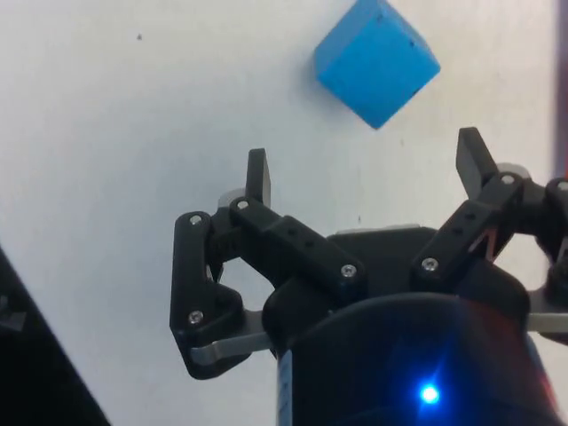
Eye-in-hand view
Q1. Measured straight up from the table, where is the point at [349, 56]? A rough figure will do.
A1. Approx. 51 millimeters.

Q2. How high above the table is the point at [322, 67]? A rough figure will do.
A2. Approx. 44 millimeters.

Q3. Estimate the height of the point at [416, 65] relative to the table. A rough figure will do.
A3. Approx. 51 millimeters.

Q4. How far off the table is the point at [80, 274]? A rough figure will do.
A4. Approx. 0 millimeters.

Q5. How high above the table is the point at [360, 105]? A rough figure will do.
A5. Approx. 51 millimeters.

